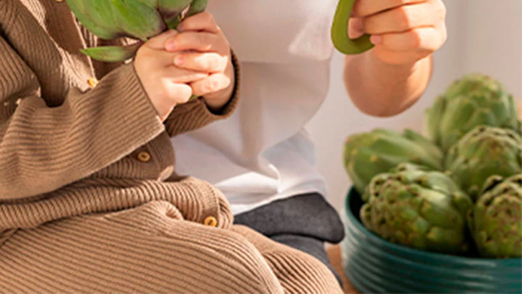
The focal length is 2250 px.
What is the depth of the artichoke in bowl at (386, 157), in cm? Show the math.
Edge pixels: (346, 172), (435, 144)
Real size ≈ 8.1 cm
Size in the image = √((435 - 346)² + (172 - 144)²) = 93 px
Distance from the camera = focal length · real size / size in the image = 2250 · 8.1 / 93 = 196.0 cm
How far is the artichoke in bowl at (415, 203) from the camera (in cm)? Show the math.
Edge pixels: (359, 210), (471, 210)
Real size ≈ 9.0 cm
Size in the image = 471 - 359 = 112 px
Distance from the camera = focal length · real size / size in the image = 2250 · 9.0 / 112 = 180.8 cm
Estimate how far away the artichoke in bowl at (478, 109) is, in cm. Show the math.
Edge pixels: (425, 123), (513, 97)
Real size ≈ 8.1 cm
Size in the image = √((513 - 425)² + (123 - 97)²) = 92 px
Distance from the camera = focal length · real size / size in the image = 2250 · 8.1 / 92 = 198.1 cm
